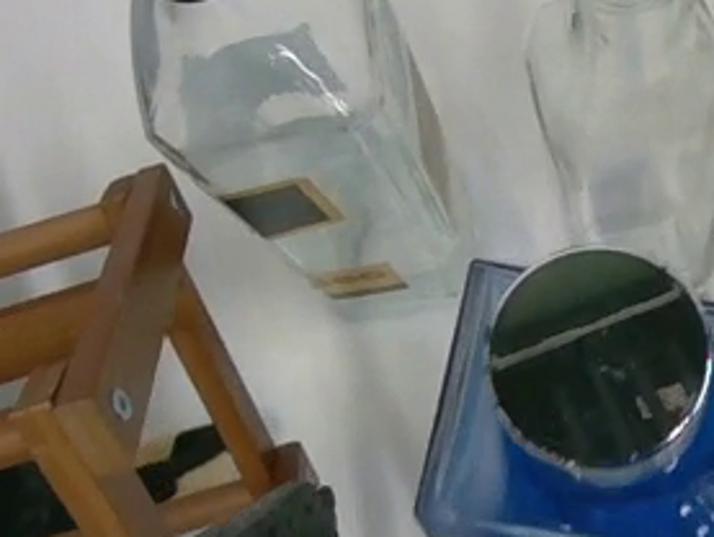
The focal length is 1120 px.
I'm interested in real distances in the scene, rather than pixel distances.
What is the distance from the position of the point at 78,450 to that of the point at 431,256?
200 millimetres

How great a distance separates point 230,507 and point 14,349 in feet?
0.291

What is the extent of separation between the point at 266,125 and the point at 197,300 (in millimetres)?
71

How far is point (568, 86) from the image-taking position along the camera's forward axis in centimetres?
29.4

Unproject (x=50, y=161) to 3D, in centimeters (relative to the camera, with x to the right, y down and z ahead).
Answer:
(-13.1, -4.6, 55.8)

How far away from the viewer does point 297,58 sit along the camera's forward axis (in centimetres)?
31.4

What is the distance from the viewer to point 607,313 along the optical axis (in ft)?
0.534

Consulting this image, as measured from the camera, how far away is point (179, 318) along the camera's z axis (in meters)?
0.365

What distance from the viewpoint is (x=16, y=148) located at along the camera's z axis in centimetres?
56.4

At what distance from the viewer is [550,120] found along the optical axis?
1.016 ft

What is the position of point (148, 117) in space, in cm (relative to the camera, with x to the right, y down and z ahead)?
(-5.3, -4.0, 32.9)

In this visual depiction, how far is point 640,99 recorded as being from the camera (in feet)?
0.939

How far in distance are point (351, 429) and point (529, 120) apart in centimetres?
15.8

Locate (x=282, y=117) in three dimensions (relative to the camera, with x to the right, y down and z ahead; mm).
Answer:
(-18, -40, 321)

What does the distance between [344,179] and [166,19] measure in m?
0.069

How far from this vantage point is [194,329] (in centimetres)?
36.8

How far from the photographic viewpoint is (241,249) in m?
0.522

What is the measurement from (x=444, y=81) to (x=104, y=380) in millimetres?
294
